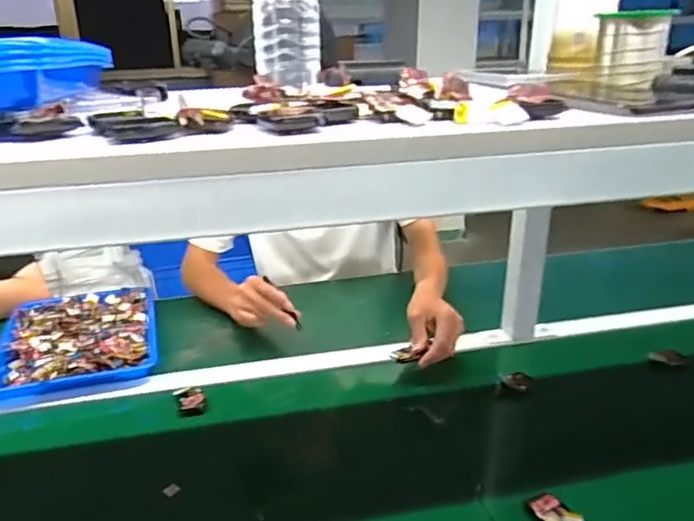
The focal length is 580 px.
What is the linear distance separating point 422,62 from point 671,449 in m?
2.08

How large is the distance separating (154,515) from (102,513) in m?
0.11

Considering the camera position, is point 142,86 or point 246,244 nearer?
point 142,86

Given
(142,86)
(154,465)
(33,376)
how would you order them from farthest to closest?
(154,465) → (33,376) → (142,86)

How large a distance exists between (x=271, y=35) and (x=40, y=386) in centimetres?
56.5

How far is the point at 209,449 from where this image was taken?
1147 mm

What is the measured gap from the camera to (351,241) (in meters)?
1.14

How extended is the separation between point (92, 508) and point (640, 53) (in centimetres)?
121.9

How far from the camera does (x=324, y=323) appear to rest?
3.802 ft

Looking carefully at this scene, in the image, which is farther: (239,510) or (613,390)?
(239,510)

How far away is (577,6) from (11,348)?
888mm

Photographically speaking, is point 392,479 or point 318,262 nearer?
point 392,479

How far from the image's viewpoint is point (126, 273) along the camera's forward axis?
171.1cm

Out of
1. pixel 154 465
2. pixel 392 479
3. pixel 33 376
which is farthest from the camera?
pixel 154 465

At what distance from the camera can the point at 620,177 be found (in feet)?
3.05

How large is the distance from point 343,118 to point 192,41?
0.56m

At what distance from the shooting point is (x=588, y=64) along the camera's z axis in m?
0.59

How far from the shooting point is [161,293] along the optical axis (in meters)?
1.99

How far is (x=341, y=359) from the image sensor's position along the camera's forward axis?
82.0 cm

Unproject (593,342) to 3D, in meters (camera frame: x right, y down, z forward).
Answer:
(0.368, 0.124, 0.890)

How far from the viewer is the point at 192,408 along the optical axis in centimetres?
77.4

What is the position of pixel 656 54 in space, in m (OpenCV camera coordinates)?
(0.267, -0.178, 0.521)

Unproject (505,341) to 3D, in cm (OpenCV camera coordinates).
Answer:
(24.8, 12.8, 92.5)
